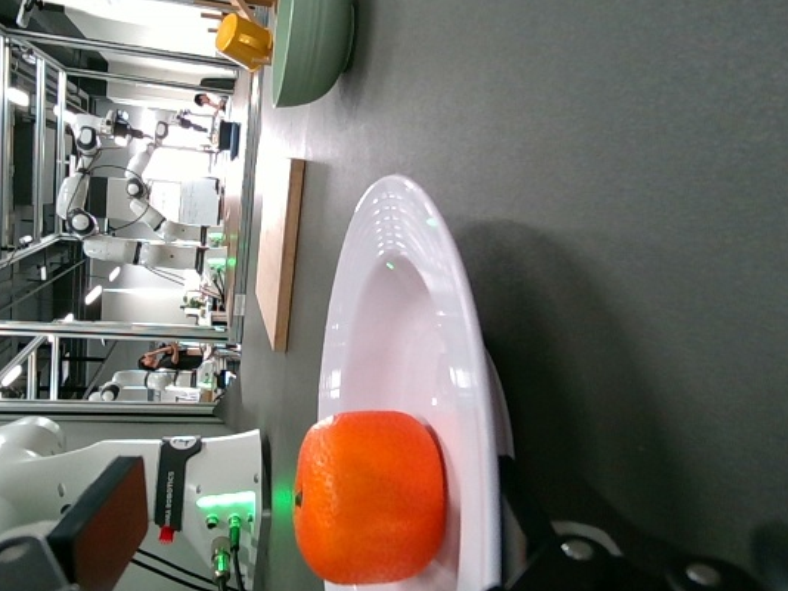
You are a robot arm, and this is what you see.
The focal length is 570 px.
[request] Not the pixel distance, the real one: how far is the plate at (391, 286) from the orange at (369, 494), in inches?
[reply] That's roughly 3.6 in.
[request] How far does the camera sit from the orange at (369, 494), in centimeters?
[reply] 21.4 cm, roughly.
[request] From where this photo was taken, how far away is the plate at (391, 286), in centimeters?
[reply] That's 26.0 cm.
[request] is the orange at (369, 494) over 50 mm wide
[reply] yep
